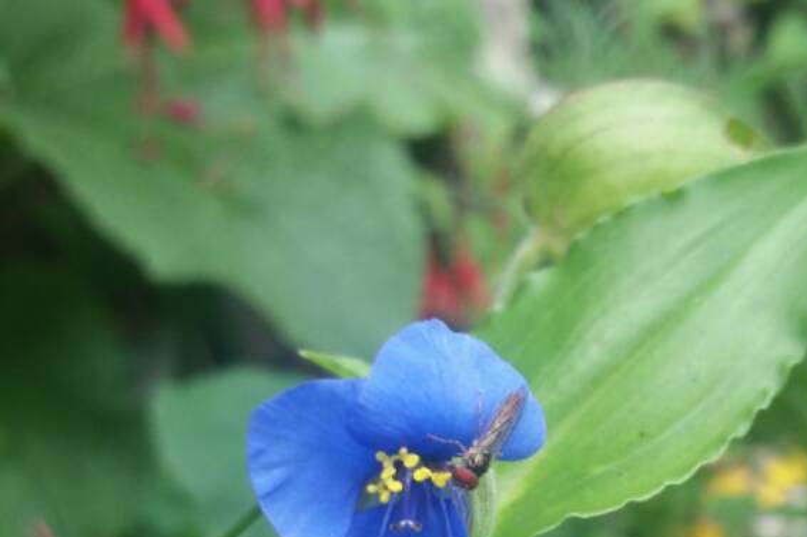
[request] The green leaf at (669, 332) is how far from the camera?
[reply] 18.8 centimetres
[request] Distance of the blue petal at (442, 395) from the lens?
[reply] 16.5 centimetres
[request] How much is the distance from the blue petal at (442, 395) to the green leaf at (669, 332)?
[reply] 3.2 centimetres
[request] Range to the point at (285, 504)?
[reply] 16.6 centimetres
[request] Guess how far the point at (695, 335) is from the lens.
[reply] 18.7 centimetres
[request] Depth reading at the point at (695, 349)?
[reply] 18.6 centimetres
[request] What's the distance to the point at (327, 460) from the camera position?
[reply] 16.8 centimetres
